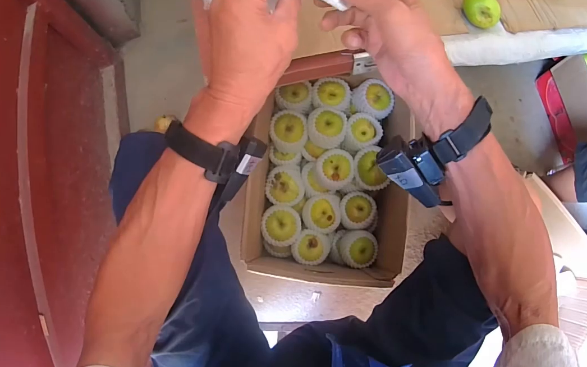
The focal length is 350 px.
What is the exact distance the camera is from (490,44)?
0.420m

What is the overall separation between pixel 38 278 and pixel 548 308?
64.1 centimetres

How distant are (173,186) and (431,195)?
0.228 m

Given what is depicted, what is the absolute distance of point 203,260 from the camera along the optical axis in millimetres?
347

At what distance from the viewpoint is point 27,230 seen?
1.315ft

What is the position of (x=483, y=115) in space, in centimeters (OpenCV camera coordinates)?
(16.6, -6.0, 26.3)

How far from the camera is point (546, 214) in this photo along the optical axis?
23.37 inches

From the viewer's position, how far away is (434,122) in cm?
28.0

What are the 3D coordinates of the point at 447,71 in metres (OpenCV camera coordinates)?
(0.130, -0.093, 0.257)

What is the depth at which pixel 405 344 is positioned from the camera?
1.273 feet

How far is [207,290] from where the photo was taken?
359 mm

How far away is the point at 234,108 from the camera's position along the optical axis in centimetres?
27.2

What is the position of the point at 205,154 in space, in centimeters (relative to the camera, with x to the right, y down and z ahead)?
(-7.1, -2.4, 27.2)

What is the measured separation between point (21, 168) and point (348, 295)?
730mm

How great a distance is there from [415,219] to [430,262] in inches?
16.08

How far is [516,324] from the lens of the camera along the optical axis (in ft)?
0.856

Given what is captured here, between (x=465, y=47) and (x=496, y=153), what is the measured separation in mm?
228

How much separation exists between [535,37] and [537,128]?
539mm
